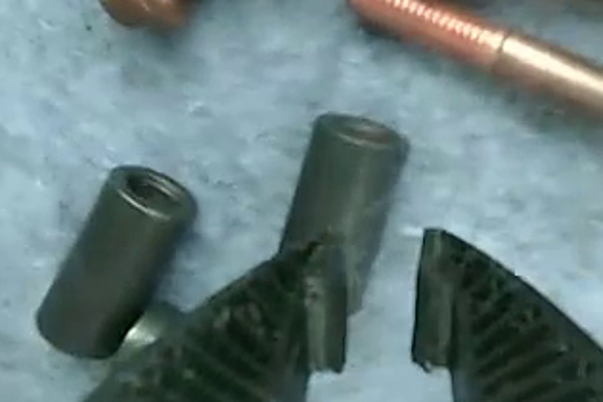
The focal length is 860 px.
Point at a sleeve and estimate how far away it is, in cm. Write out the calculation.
Location: (345, 184)
Endpoints: (294, 198), (385, 225)
Size in pixels = sqrt((385 - 294)^2 + (225 - 198)^2) = 95 px
Actual size ≈ 1.8 cm
Distance from the camera = focal length * actual size / size in pixels = 860 * 1.8 / 95 = 16.3 cm
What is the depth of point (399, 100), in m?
0.163
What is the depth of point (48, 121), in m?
0.175
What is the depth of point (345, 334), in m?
0.119
